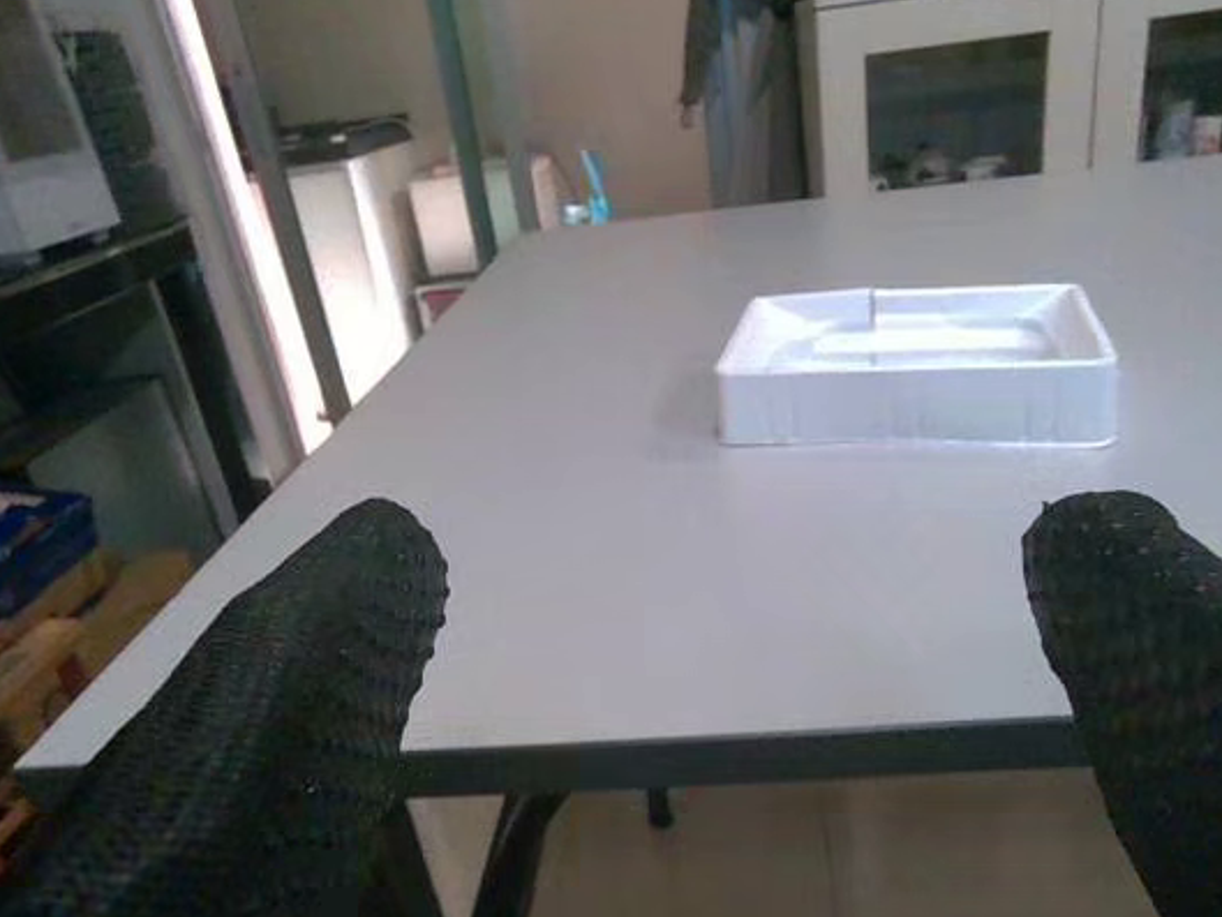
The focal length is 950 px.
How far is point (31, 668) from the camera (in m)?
0.793
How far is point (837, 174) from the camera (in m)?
1.265
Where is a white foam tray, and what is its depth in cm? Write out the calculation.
Location: (980, 377)
Edge pixels: (717, 364), (1114, 364)
Size in the image = 1114 - 717 = 397 px
Real size: about 15.2 cm
Depth = focal length * real size / size in the image = 950 * 15.2 / 397 = 36.4 cm
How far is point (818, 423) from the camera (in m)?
0.380
